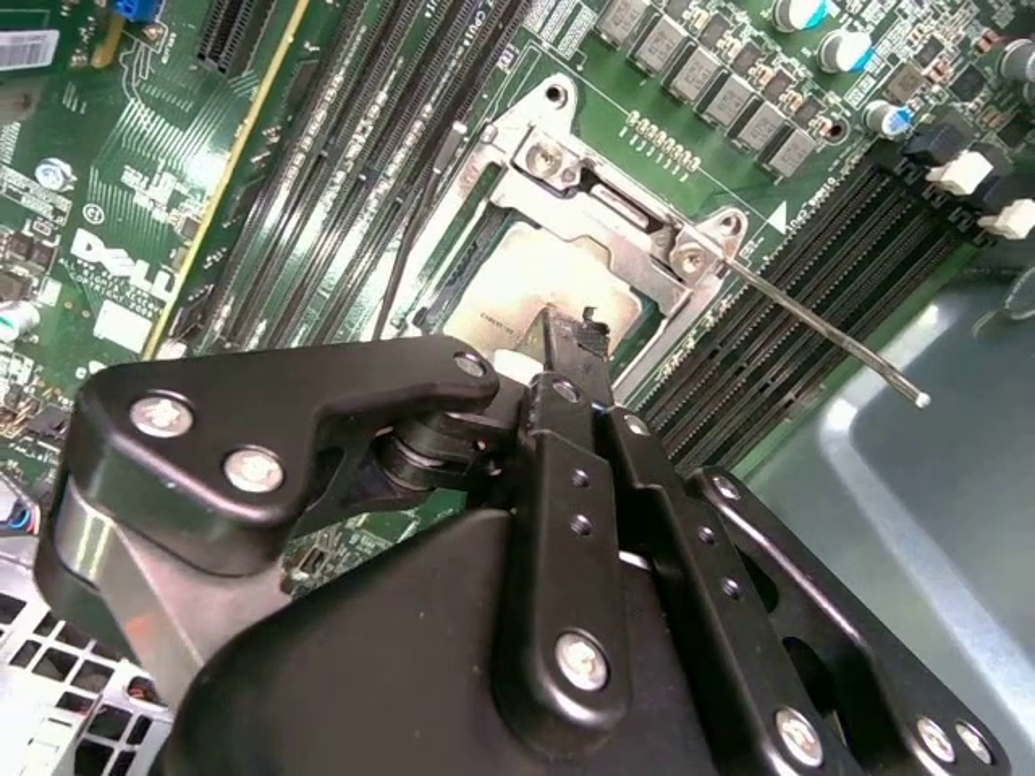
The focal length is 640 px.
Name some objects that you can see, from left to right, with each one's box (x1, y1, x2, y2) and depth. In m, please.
1. green circuit motherboard: [0, 0, 1035, 498]; 0.158 m
2. black RAM slot: [197, 0, 275, 78]; 0.133 m
3. black RAM slot: [642, 144, 985, 475]; 0.167 m
4. silver cylindrical capacitor: [817, 29, 873, 73]; 0.139 m
5. silver cylindrical capacitor: [864, 100, 912, 139]; 0.147 m
6. white plastic connector: [927, 150, 993, 196]; 0.143 m
7. white plastic connector: [978, 199, 1035, 241]; 0.149 m

